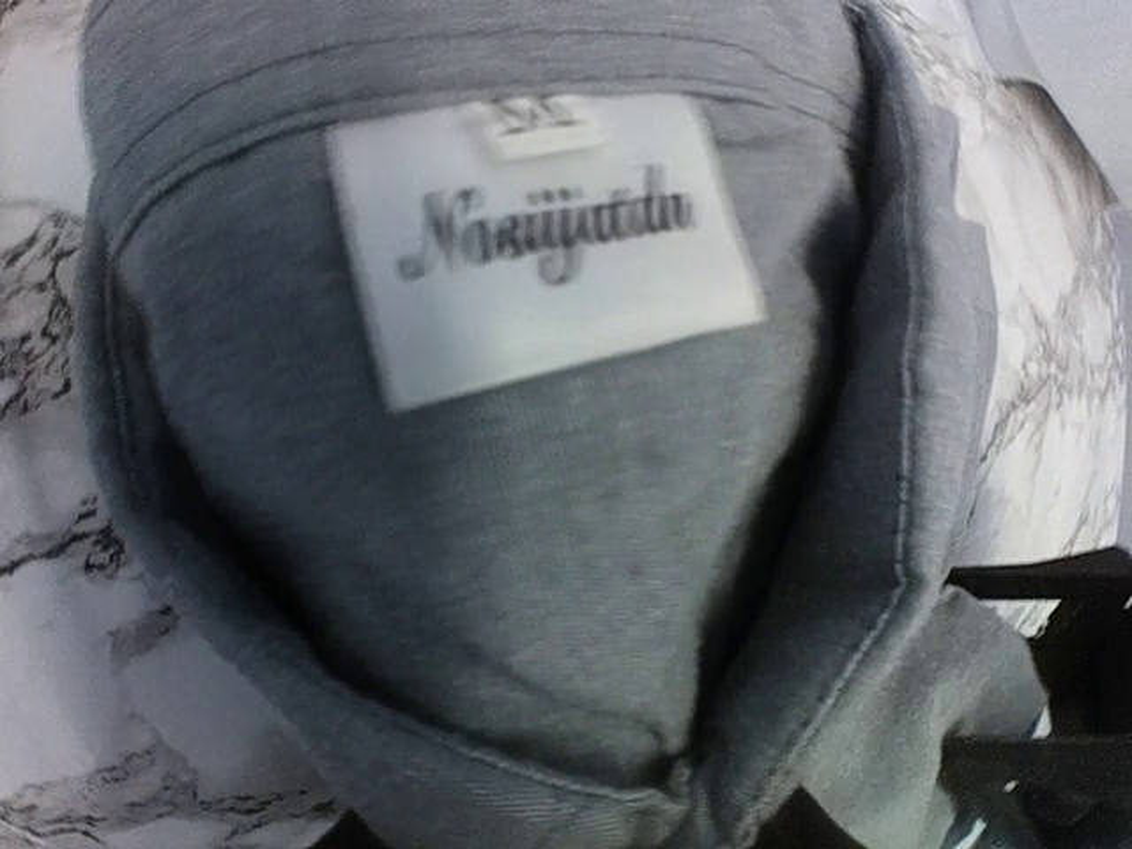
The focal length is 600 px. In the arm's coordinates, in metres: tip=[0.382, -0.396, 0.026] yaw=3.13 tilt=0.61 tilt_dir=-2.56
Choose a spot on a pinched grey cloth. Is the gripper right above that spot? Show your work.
Pinched grey cloth: at (614, 602)
Going straight down, the gripper lands at: (541, 706)
Error right in the image ≈ -0.008 m, ignoring height (the point only appears right of the landing spot because of the viewpoint)
Error up in the image ≈ 0.038 m
Image right, in the arm's axes = (cos(yaw), sin(yaw)) = (cos(3.13), sin(3.13)) = (-1.000, 0.012)
Image up, in the arm's axes = (-sin(yaw), cos(yaw)) = (-0.012, -1.000)
Move = error right × image right + error up × image up = -0.008 × (-1.000, 0.012) + 0.038 × (-0.012, -1.000) = (0.008, -0.038) m
Target = tip + move = (0.382, -0.396) + (0.008, -0.038) = (0.390, -0.434) m
Length of the move = √(0.008² + (-0.038)²) = 0.039 m
Lined up (within 0.02 m)? 0.039 ≥ 0.02, so no
